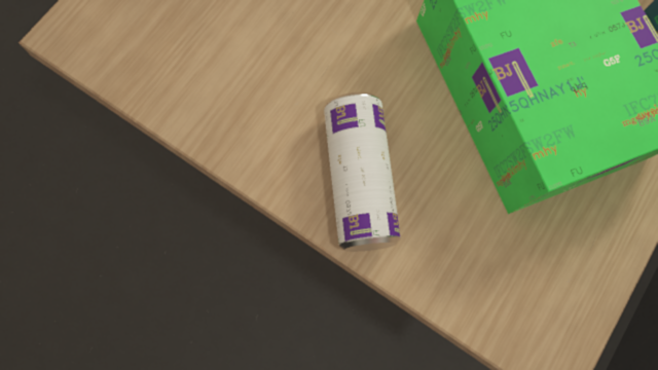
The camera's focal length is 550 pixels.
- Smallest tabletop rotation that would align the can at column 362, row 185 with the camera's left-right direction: 84 degrees
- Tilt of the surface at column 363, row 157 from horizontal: 1 degree
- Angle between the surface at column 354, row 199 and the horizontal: 27 degrees
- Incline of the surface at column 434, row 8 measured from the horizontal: 90 degrees
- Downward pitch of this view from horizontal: 75 degrees
